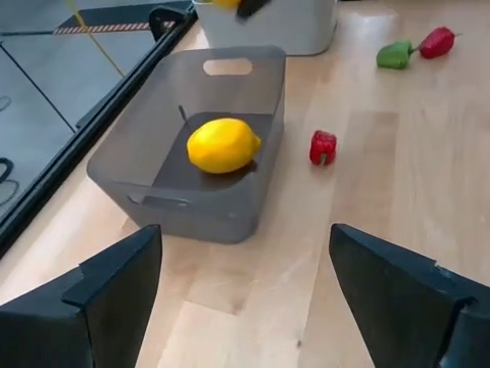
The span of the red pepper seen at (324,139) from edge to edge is 1 inch.
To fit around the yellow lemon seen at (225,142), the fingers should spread 2 inches.
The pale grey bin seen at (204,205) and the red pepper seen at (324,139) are 6 inches apart.
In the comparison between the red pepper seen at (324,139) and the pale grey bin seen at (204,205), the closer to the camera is the pale grey bin.
